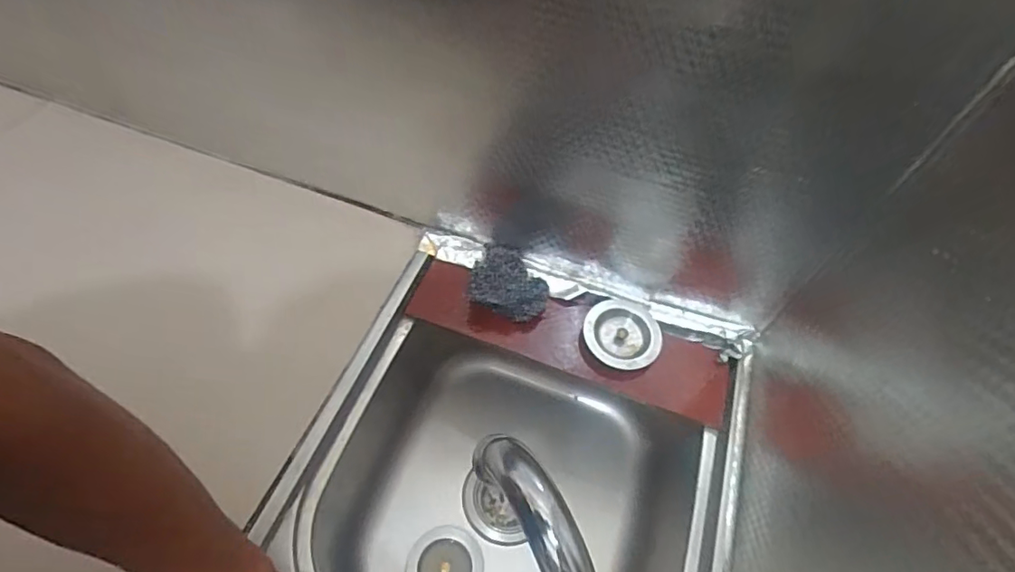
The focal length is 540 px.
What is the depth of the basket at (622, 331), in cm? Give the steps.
Edge pixels: (581, 334), (662, 334)
Real span: about 9.0 cm
Span in pixels = 662 - 581 = 81 px
Depth = focal length * real span / span in pixels = 540 * 9.0 / 81 = 60.0 cm
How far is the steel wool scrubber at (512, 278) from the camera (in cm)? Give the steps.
Edge pixels: (473, 265), (548, 301)
Real span: about 9.4 cm
Span in pixels = sqrt((548 - 473)^2 + (301 - 265)^2) = 83 px
Depth = focal length * real span / span in pixels = 540 * 9.4 / 83 = 61.2 cm
